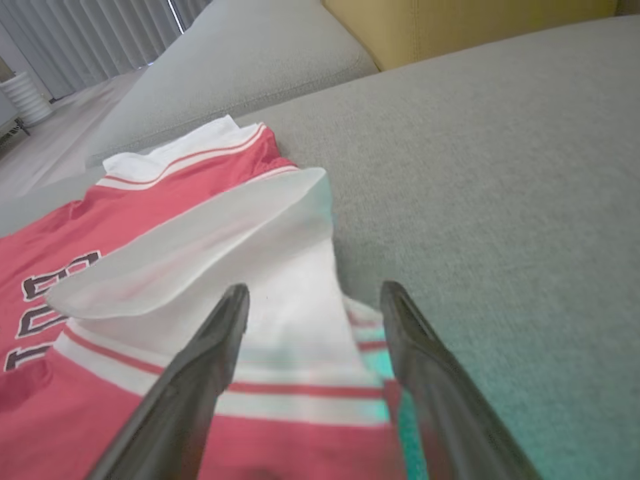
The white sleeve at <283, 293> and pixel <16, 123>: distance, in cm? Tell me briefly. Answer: Straight-line distance, the white sleeve at <283, 293> to pixel <16, 123>: 352.5 centimetres.
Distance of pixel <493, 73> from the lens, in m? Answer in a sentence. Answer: The camera sees pixel <493, 73> at a depth of 0.276 metres.
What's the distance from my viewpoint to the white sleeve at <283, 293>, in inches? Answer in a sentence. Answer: The range from the camera to the white sleeve at <283, 293> is 5.5 inches.
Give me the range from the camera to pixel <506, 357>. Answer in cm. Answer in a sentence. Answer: Pixel <506, 357> sits 11.7 centimetres from the camera.
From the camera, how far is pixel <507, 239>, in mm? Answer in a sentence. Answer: The z-distance from the camera to pixel <507, 239> is 151 millimetres.
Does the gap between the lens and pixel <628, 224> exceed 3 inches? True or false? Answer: true
